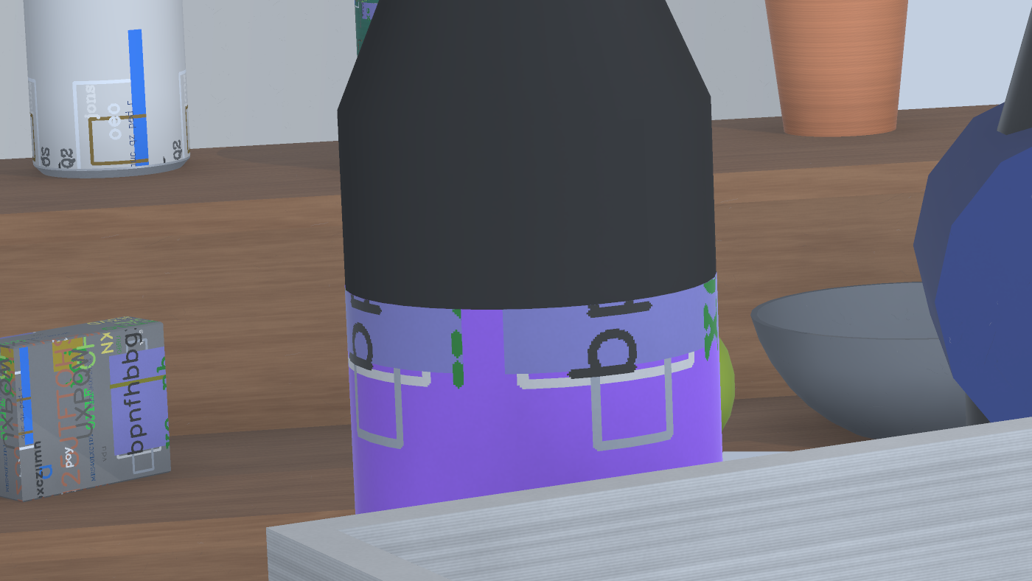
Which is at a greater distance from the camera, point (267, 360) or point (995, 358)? Point (267, 360).
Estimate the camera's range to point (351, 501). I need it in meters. 1.72m.
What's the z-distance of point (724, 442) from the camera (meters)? 1.82m.
